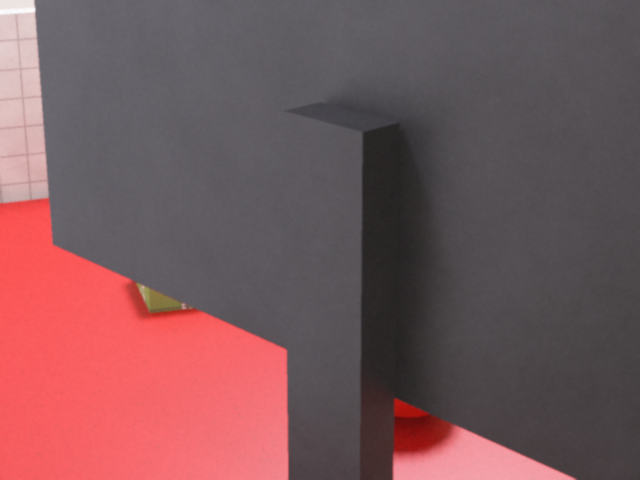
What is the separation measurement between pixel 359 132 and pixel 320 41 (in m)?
0.068

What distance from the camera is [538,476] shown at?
0.887 m

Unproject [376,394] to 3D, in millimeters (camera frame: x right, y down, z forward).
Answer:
(29, 78, 686)

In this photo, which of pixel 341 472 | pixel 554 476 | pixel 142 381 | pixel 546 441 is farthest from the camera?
pixel 142 381

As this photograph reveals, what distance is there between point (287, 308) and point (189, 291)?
0.124 meters

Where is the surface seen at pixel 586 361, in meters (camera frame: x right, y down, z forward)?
(0.118, 0.054, 0.600)

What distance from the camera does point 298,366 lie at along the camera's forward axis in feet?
2.325

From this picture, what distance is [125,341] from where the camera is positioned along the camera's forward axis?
1090mm

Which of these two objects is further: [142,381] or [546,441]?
[142,381]

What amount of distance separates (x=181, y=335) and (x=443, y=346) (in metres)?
0.471

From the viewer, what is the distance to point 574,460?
61.9 cm

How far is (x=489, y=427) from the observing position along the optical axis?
0.654m

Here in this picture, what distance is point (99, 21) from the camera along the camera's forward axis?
81.3 centimetres

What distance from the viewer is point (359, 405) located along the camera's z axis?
0.680m

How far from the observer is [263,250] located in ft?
2.461

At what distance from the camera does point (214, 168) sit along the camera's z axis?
76.5 cm

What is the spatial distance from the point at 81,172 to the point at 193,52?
0.154 m

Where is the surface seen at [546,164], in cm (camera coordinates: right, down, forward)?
(9.9, -3.3, 59.0)

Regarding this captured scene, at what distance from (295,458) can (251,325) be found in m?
0.086

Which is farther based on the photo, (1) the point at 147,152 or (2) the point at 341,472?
(1) the point at 147,152

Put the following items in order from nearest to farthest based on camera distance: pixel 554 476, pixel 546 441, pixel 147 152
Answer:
pixel 546 441
pixel 147 152
pixel 554 476

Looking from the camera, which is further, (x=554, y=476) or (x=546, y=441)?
(x=554, y=476)

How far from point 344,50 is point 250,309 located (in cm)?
17.8
